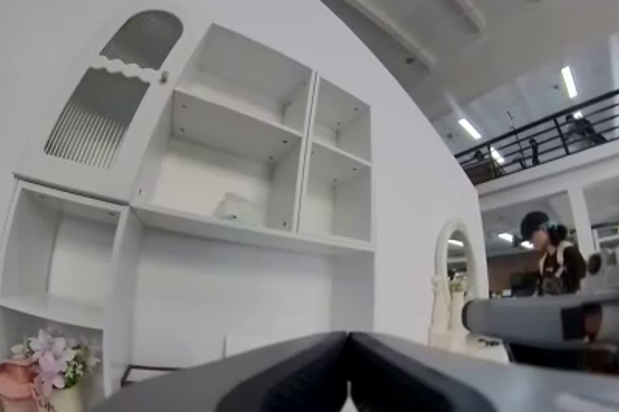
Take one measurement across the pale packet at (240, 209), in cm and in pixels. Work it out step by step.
True size ≈ 11.1 cm
Edges: (220, 204), (260, 215)
Apparent size = √((260 − 220)² + (215 − 204)²) = 41 px
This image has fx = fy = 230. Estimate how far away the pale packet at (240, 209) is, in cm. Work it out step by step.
Distance = focal length × true size ÷ apparent size = 230 × 11.1 ÷ 41 = 62.3 cm
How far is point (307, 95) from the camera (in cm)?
76.1
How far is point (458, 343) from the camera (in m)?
1.154
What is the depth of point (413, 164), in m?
1.512
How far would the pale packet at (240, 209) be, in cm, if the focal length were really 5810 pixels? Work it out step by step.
Distance = focal length × true size ÷ apparent size = 5810 × 11.1 ÷ 41 = 1573.0 cm
